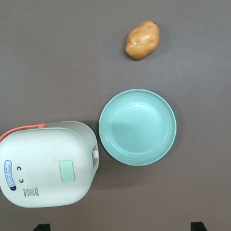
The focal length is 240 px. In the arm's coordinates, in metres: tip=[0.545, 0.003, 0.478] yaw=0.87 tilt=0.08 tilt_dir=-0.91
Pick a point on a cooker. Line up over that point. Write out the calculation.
Cooker: pixel (47, 166)
Going straight down, the gripper lands at: (138, 121)
Error right in the image ≈ -0.174 m
Error up in the image ≈ -0.059 m
Image right, in the arm's axes = (cos(yaw), sin(yaw)) = (cos(0.87), sin(0.87)) = (0.645, 0.764)
Image up, in the arm's axes = (-sin(yaw), cos(yaw)) = (-0.764, 0.645)
Move = error right * image right + error up * image up = -0.174 * (0.645, 0.764) + (-0.059) * (-0.764, 0.645) = (-0.067, -0.171) m
New position = tip + move = (0.545, 0.003) + (-0.067, -0.171) = (0.478, -0.168) m
Length of the move = sqrt((-0.067)^2 + (-0.171)^2) = 0.184 m
Lined up before the move (within 0.02 m)? 0.184 >= 0.02, so no
